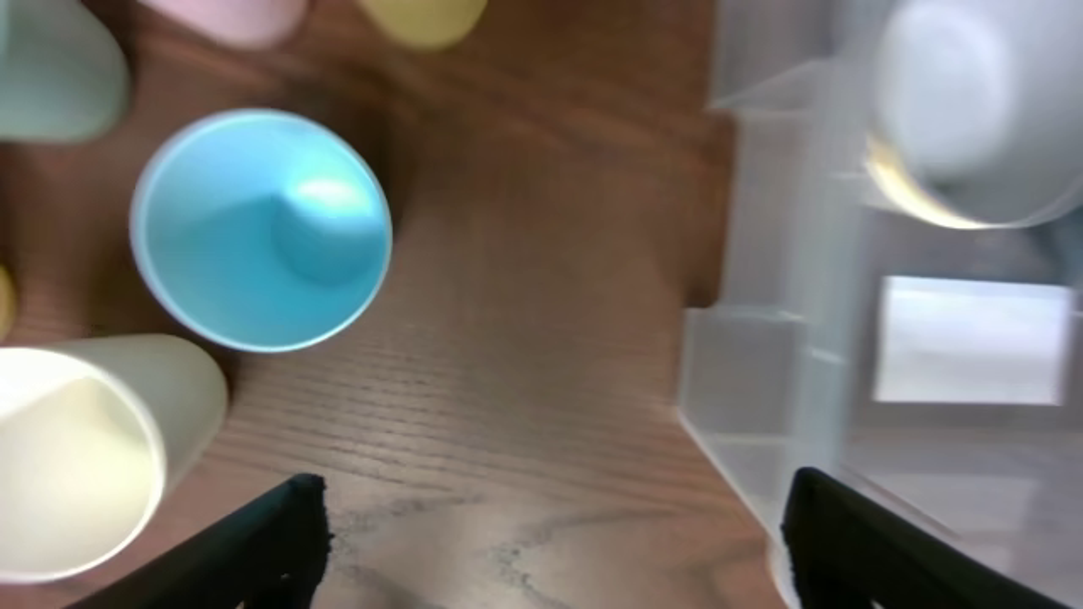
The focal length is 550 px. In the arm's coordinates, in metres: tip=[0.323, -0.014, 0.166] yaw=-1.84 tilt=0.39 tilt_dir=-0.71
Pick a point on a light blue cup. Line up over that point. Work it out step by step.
Light blue cup: pixel (261, 219)
Spot straight below the gripper: (479, 337)
Offset right in the image ≈ -0.094 m
Offset up in the image ≈ 0.056 m
Image right, in the arm's axes = (cos(yaw), sin(yaw)) = (cos(-1.84), sin(-1.84)) = (-0.266, -0.964)
Image up, in the arm's axes = (-sin(yaw), cos(yaw)) = (0.964, -0.266)
Move = offset right × image right + offset up × image up = -0.094 × (-0.266, -0.964) + 0.056 × (0.964, -0.266) = (0.079, 0.076) m
Target = tip + move = (0.323, -0.014) + (0.079, 0.076) = (0.402, 0.062) m
Distance to move = √(0.079² + 0.076²) = 0.110 m
Lined up before the move (within 0.02 m)? 0.110 ≥ 0.02, so no
